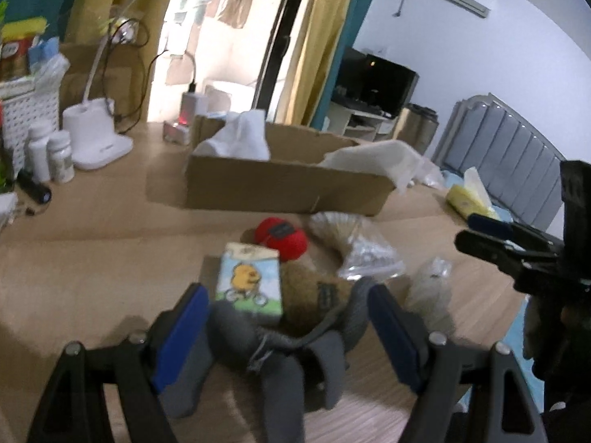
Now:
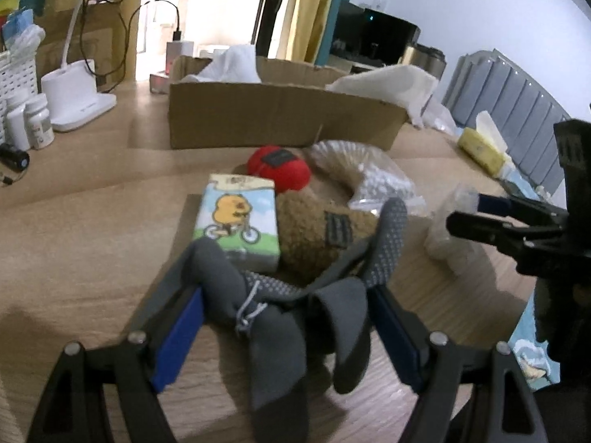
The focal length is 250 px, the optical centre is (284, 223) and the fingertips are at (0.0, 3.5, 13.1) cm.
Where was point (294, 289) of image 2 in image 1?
[293, 339]
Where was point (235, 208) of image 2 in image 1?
[248, 276]
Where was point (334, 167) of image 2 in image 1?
[328, 236]
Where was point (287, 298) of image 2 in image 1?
[288, 346]
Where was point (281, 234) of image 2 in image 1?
[283, 298]
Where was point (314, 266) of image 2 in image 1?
[308, 324]
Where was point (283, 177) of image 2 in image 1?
[285, 248]
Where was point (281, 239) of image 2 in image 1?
[283, 302]
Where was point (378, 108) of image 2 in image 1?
[370, 180]
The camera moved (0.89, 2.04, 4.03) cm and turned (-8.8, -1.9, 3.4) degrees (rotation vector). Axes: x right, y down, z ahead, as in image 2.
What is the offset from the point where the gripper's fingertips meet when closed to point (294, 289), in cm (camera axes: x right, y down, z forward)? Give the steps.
Match in image 1: (293, 339)
Lens distortion: too large to triangulate
Depth ≈ 11.4 cm
Right of the camera = (x − centre x) × depth / focal length = (294 − 284) × 11.4 / 250 = 0.5 cm
Down from the camera = (y − centre y) × depth / focal length = (289 − 223) × 11.4 / 250 = 3.0 cm
Offset = (right, down, depth) − fingertips = (0.5, 3.0, 11.4) − (0.0, 3.5, 13.1) = (0.5, -0.5, -1.7) cm
Would closing now pinch that exact spot? yes
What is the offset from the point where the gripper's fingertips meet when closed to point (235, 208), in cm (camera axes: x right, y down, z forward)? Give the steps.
Match in image 1: (248, 276)
Lens distortion: small
With the camera's turn undone = (248, 276) rotated by (8.8, 1.9, -3.4) degrees = (259, 238)
Shift in y = 238 − 208 = 30 px
Pixels from centre = 238 − 223 = 15 px
Depth = (focal length × move down − pixels from centre × move ahead) / shift = (250 × 2.04 − 15 × 4.03) / 30 = (510 − 60.45) / 30 = 449.55 / 30 = 15.0 cm
Right of the camera = (x − centre x) × depth / focal length = (235 − 284) × 15.0 / 250 = -2.9 cm
Down from the camera = (y − centre y) × depth / focal length = (208 − 223) × 15.0 / 250 = -0.9 cm
Offset = (right, down, depth) − fingertips = (-2.9, -0.9, 15.0) − (0.0, 3.5, 13.1) = (-2.9, -4.4, 1.9) cm
Would closing now pinch that exact spot? no
